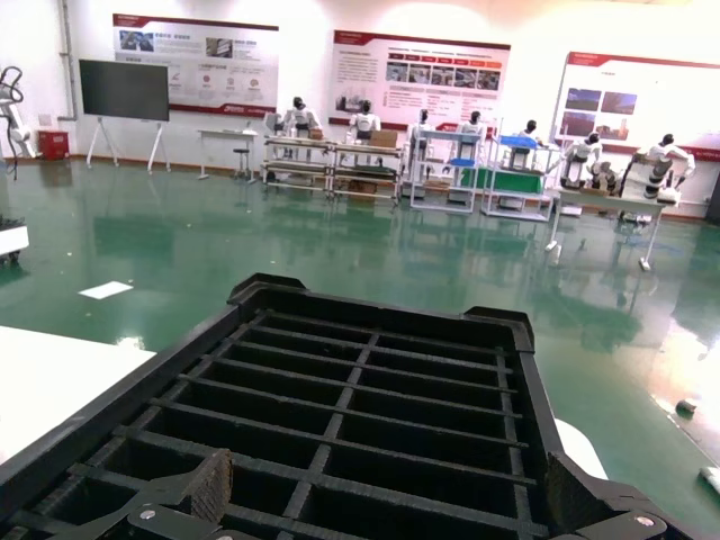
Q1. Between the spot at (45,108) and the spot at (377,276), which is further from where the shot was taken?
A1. the spot at (45,108)

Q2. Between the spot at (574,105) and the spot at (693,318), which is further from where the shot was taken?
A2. the spot at (574,105)

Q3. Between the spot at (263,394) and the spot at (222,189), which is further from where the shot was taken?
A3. the spot at (222,189)

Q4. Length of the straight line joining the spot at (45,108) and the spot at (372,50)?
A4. 4.61 meters

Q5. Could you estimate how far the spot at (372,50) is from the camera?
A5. 5.99 meters

